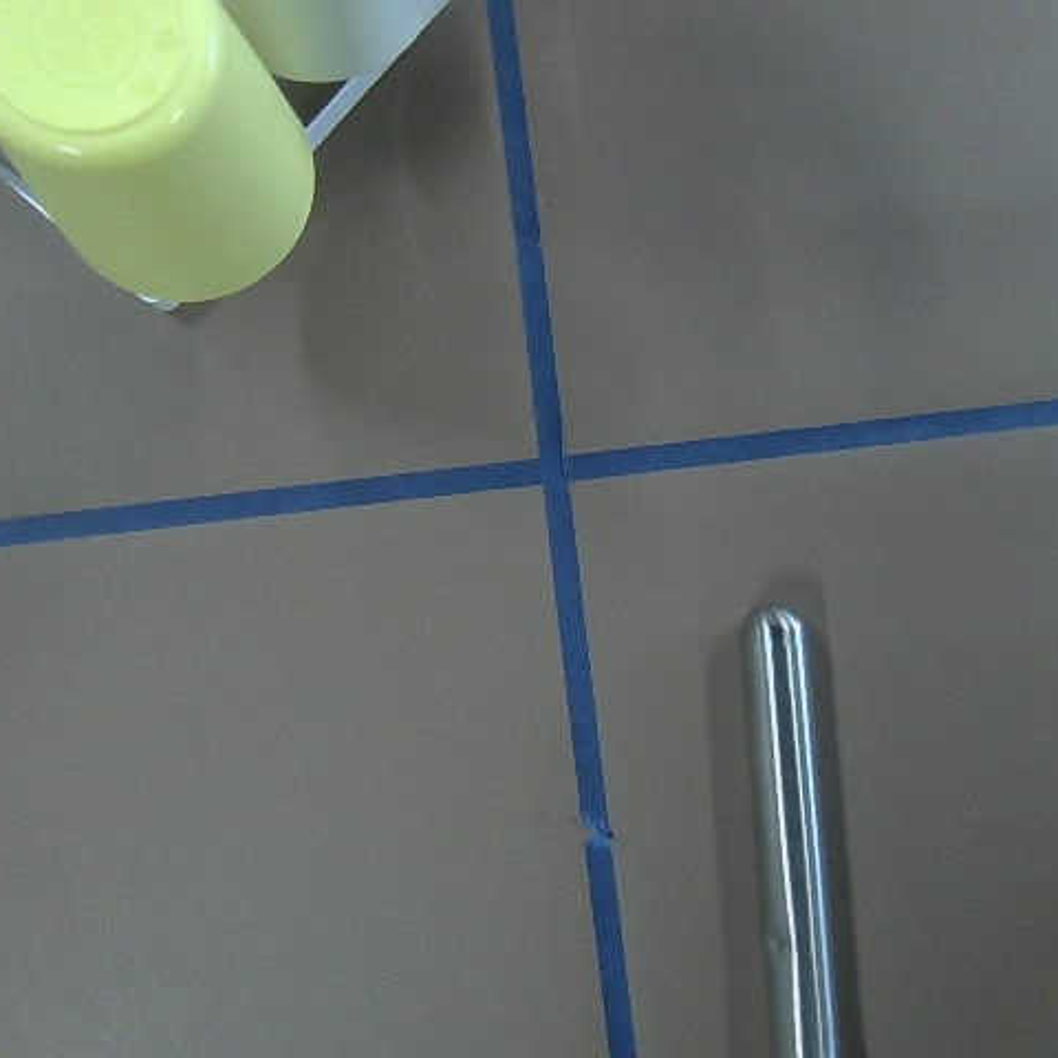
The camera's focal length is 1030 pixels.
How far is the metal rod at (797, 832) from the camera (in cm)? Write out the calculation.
Real span ≈ 2.3 cm
Edge pixels: (760, 835), (823, 830)
Span in pixels = √((823 − 760)² + (835 − 830)²) = 63 px
Distance = focal length × real span / span in pixels = 1030 × 2.3 / 63 = 37.6 cm
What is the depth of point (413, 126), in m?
0.381
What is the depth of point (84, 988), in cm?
37.3
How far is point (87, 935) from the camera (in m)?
0.373
